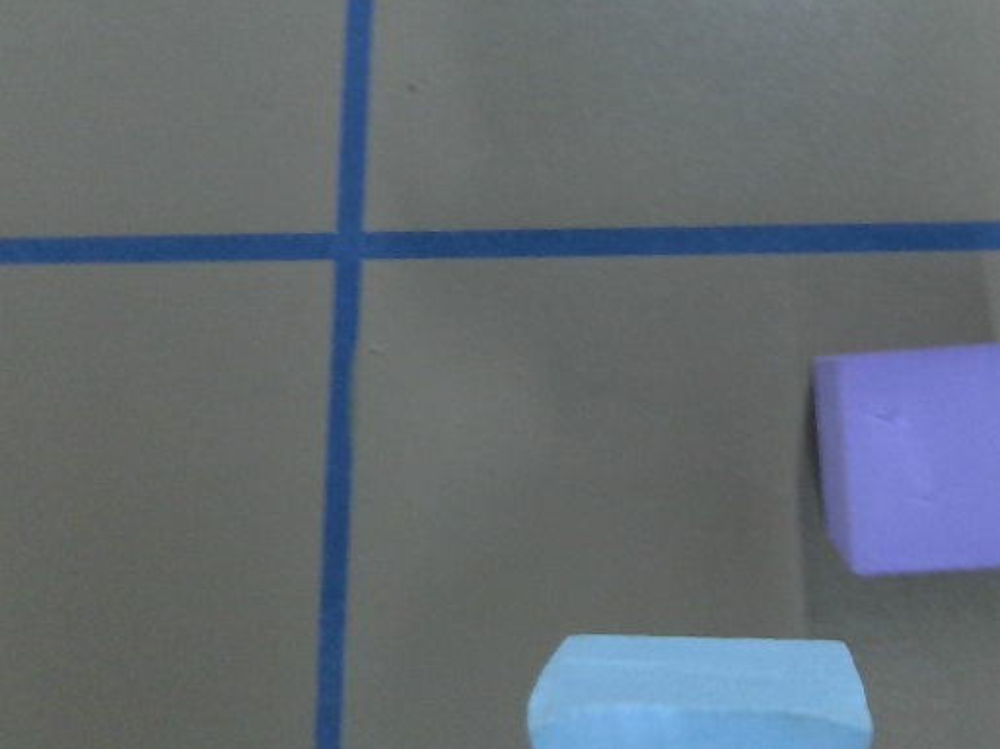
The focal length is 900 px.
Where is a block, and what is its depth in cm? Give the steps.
Pixel: (948, 446)
Endpoints: (943, 349), (958, 568)
Size in pixels = sqrt((958 - 943)**2 + (568 - 349)**2) = 220 px
True size ~ 5.8 cm
Depth = focal length * true size / size in pixels = 900 * 5.8 / 220 = 23.7 cm
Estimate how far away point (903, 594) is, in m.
0.297
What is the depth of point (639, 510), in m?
0.305
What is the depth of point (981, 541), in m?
0.237
